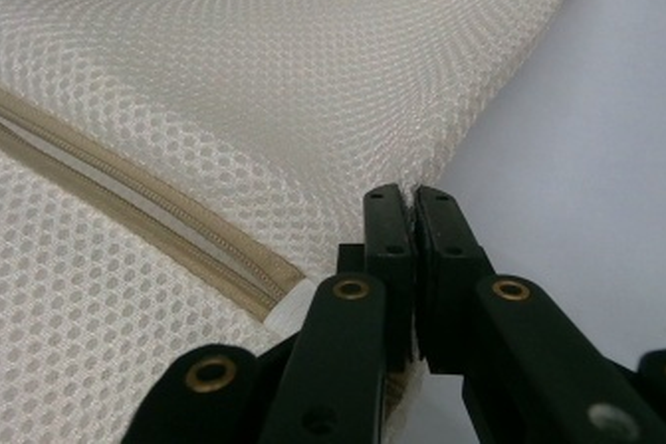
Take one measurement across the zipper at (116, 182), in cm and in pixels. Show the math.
Real size ~ 1.7 cm
Edges: (99, 208), (130, 162)
Apparent size = sqrt((130 - 99)**2 + (208 - 162)**2) = 55 px
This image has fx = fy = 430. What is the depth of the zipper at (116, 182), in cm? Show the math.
Depth = focal length * real size / apparent size = 430 * 1.7 / 55 = 13.3 cm
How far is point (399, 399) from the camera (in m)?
0.083
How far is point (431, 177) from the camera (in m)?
0.126
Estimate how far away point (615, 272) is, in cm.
14.4
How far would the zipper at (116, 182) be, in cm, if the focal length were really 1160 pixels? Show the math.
Depth = focal length * real size / apparent size = 1160 * 1.7 / 55 = 35.9 cm
